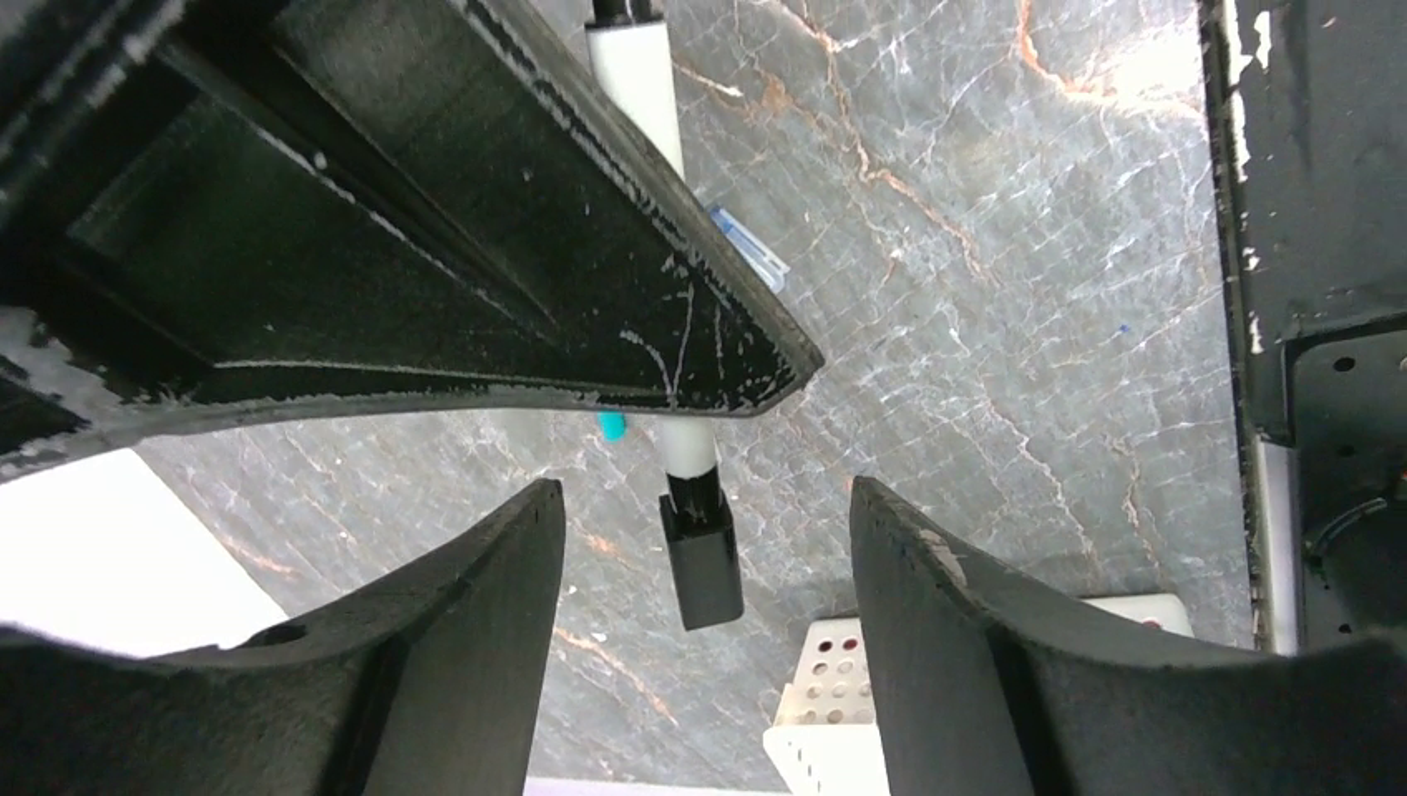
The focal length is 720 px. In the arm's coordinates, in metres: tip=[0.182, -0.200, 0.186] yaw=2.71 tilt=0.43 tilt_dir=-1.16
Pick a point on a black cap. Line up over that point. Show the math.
Black cap: pixel (704, 564)
Going straight down, the gripper lands at: (848, 211)
Gap right in the image ≈ 0.007 m (measured in the arm's xy plane; from this camera angle, the point appears left of the landing spot)
Gap up in the image ≈ 0.004 m
Image right, in the arm's axes = (cos(yaw), sin(yaw)) = (cos(2.71), sin(2.71)) = (-0.908, 0.418)
Image up, in the arm's axes = (-sin(yaw), cos(yaw)) = (-0.418, -0.908)
Move = gap right * image right + gap up * image up = 0.007 * (-0.908, 0.418) + 0.004 * (-0.418, -0.908) = (-0.008, -0.001) m
New position = tip + move = (0.182, -0.200) + (-0.008, -0.001) = (0.174, -0.201) m
Length of the move = sqrt((-0.008)^2 + (-0.001)^2) = 0.008 m
Lined up already (within 0.02 m)? 0.008 < 0.02, so yes
